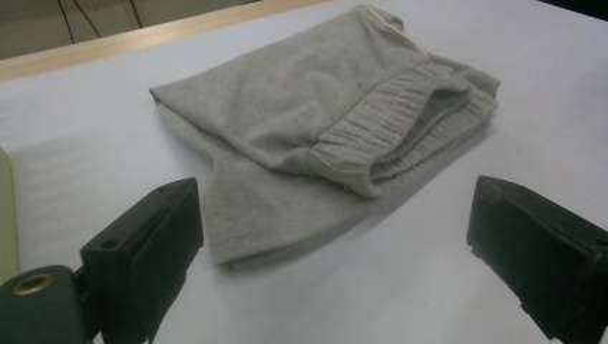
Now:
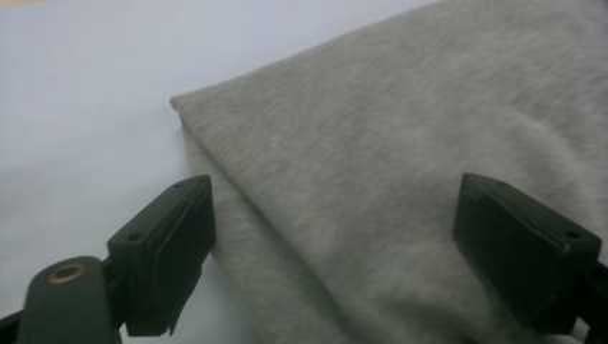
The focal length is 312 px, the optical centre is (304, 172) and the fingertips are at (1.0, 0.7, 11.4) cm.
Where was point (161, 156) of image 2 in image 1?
[145, 123]
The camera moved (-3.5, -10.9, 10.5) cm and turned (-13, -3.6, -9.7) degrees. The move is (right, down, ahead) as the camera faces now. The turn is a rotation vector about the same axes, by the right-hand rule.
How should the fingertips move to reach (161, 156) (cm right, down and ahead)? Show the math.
Same point in image 1: (145, 123)
Lens distortion: small
Corrected for the turn = (145, 123) rotated by (13, 3.6, 9.7) degrees = (175, 23)
Shift in y = 23 - 156 = -133 px
Pixels from centre = 23 - 172 = -149 px
Depth = (focal length · move down - pixels from centre · move ahead) / shift = (312 · (-10.9) - (-149) · 10.5) / (-133) = (-3400.8 - (-1564.5)) / (-133) = -1836.3 / (-133) = 13.8 cm
Right of the camera = (x - centre x) · depth / focal length = (161 - 304) · 13.8 / 312 = -6.3 cm
Down from the camera = (y - centre y) · depth / focal length = (156 - 172) · 13.8 / 312 = -0.7 cm
From the fingertips = (right, down, depth) - fingertips = (-6.3, -0.7, 13.8) - (1.0, 0.7, 11.4) = (-7.3, -1.4, 2.4) cm
Between the fingers? no
